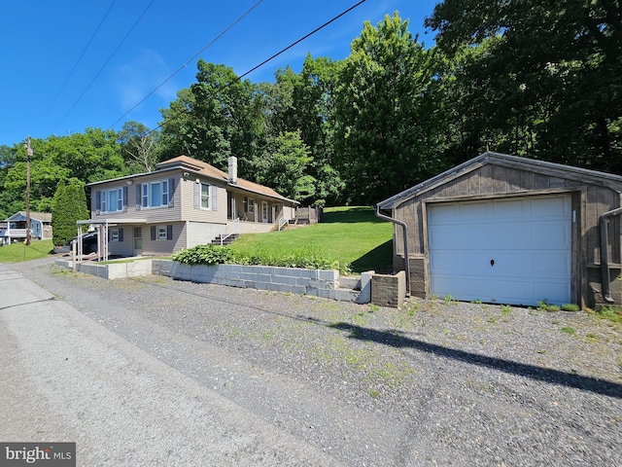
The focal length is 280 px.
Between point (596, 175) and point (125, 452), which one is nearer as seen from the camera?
point (125, 452)

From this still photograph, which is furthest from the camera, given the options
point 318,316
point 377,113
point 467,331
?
point 377,113

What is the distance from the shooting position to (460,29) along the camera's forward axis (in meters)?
15.1

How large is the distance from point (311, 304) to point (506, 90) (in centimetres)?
1503

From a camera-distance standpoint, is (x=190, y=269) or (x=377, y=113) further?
(x=377, y=113)

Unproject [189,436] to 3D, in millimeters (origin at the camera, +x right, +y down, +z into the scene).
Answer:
(-1033, 1716, 2350)

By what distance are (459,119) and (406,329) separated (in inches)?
829

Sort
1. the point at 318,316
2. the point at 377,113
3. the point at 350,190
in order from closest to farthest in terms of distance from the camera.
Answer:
1. the point at 318,316
2. the point at 377,113
3. the point at 350,190

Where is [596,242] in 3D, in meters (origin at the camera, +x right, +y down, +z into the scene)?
(5.44, 0.18, 5.29)

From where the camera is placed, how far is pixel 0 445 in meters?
2.27

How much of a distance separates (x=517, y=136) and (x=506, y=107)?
4739mm

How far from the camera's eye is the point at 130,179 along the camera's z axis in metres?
16.6

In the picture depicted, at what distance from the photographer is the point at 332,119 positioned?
29.8m

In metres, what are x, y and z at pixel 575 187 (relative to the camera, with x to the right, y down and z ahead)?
(5.23, -0.91, 5.48)

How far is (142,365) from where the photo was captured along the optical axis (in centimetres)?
368

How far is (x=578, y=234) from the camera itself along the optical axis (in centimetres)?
545

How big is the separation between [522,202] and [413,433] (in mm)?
5791

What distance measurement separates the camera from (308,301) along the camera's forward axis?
6.83 metres

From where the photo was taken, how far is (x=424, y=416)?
260 cm

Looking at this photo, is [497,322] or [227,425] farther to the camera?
[497,322]

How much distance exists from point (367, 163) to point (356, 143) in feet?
6.38

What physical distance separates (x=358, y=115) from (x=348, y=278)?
18.2 metres

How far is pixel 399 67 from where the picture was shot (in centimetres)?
2116
